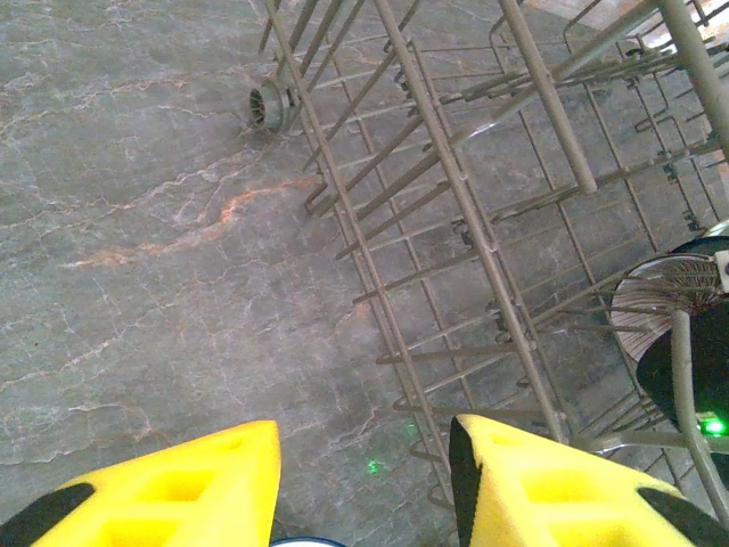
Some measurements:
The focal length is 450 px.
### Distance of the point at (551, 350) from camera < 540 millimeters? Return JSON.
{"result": true}

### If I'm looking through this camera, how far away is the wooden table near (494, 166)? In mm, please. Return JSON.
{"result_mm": null}

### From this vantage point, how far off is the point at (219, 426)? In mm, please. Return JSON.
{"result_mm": 263}

